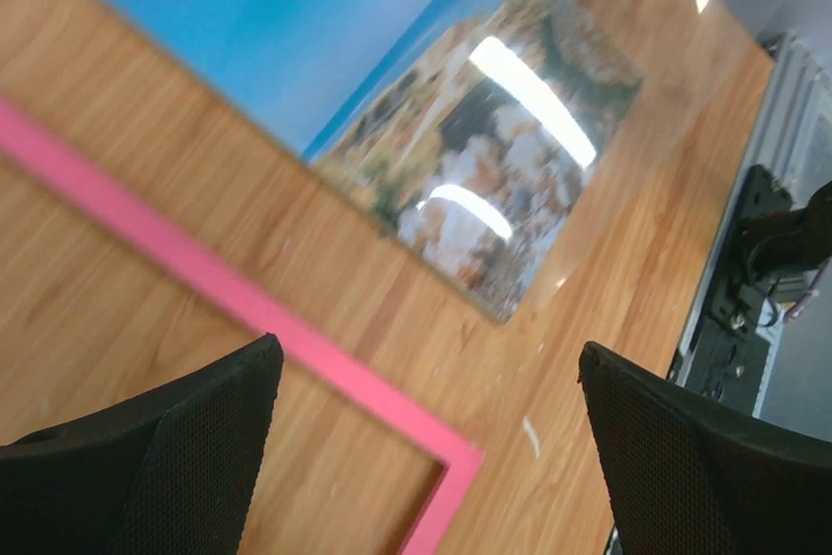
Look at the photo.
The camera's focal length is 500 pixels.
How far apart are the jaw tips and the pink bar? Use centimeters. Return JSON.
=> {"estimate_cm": 28.3}
